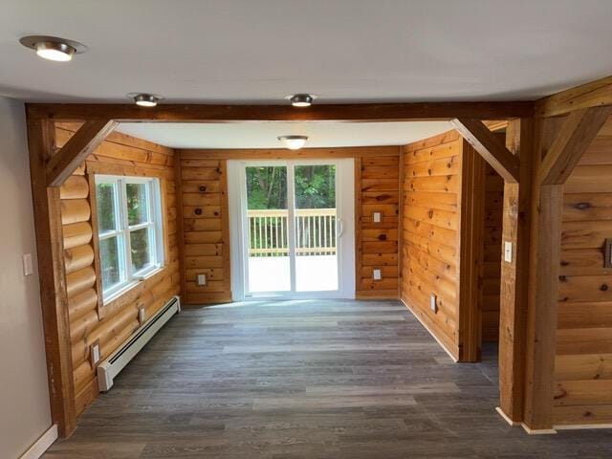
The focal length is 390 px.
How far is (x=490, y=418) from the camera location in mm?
2459

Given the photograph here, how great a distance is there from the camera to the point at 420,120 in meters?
2.33

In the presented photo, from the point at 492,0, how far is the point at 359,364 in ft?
9.23

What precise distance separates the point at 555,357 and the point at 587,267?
565 millimetres

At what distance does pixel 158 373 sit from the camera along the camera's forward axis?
312cm

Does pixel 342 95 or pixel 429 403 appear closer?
pixel 342 95

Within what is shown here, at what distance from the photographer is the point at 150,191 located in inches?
168

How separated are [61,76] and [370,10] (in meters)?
1.33

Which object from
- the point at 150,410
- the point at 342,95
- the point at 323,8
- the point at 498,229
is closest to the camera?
the point at 323,8

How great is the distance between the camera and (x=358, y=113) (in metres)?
2.25

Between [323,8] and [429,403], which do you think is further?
[429,403]

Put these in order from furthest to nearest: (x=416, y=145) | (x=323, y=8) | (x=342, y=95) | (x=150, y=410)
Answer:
(x=416, y=145)
(x=150, y=410)
(x=342, y=95)
(x=323, y=8)

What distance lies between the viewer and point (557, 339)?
7.55ft

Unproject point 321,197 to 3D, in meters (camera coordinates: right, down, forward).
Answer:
(0.21, -0.42, 5.10)

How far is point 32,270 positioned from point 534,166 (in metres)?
2.90

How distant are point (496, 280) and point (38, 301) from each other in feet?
12.1

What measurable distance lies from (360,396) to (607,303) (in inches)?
64.7

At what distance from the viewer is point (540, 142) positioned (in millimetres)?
2201

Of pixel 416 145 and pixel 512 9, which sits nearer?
pixel 512 9

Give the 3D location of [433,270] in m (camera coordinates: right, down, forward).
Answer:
(1.28, 0.41, 3.88)

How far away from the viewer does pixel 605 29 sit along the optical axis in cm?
117

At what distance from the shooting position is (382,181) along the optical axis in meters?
4.97

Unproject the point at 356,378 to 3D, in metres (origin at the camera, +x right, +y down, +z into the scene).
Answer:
(0.39, 1.15, 3.00)
